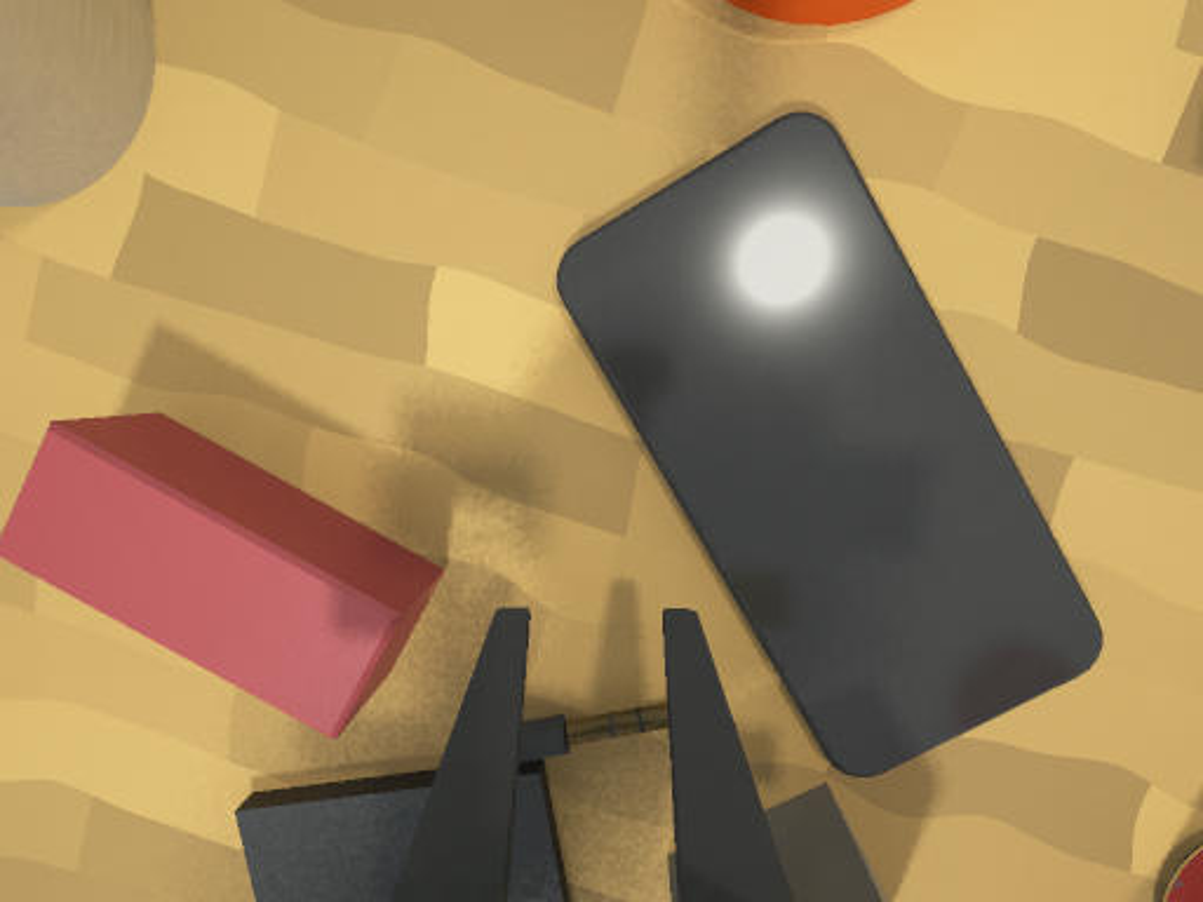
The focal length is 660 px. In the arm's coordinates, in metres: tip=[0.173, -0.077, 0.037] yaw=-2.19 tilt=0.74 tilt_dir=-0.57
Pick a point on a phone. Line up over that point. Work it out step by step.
Phone: at (830, 447)
Going straight down, the gripper lands at: (607, 546)
Error right in the picture ≈ 0.054 m
Error up in the picture ≈ 0.027 m
Picture right, in the arm's axes = (cos(yaw), sin(yaw)) = (cos(-2.19), sin(-2.19)) = (-0.580, -0.814)
Picture up, in the arm's axes = (-sin(yaw), cos(yaw)) = (0.814, -0.580)
Move = error right × picture right + error up × picture up = 0.054 × (-0.580, -0.814) + 0.027 × (0.814, -0.580) = (-0.009, -0.060) m
New position = tip + move = (0.173, -0.077) + (-0.009, -0.060) = (0.164, -0.137) m
Length of the move = √((-0.009)² + (-0.060)²) = 0.061 m
Lined up before the move (within 0.02 m)? 0.061 ≥ 0.02, so no
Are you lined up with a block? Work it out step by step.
Block: at (219, 562)
Going straight down, the gripper lands at: (607, 546)
Error right in the picture ≈ -0.083 m
Error up in the picture ≈ 0.004 m
Picture right, in the arm's axes = (cos(yaw), sin(yaw)) = (cos(-2.19), sin(-2.19)) = (-0.580, -0.814)
Picture up, in the arm's axes = (-sin(yaw), cos(yaw)) = (0.814, -0.580)
Move = error right × picture right + error up × picture up = -0.083 × (-0.580, -0.814) + 0.004 × (0.814, -0.580) = (0.051, 0.065) m
New position = tip + move = (0.173, -0.077) + (0.051, 0.065) = (0.224, -0.012) m
Length of the move = √(0.051² + 0.065²) = 0.083 m
Lined up (within 0.02 m)? 0.083 ≥ 0.02, so no
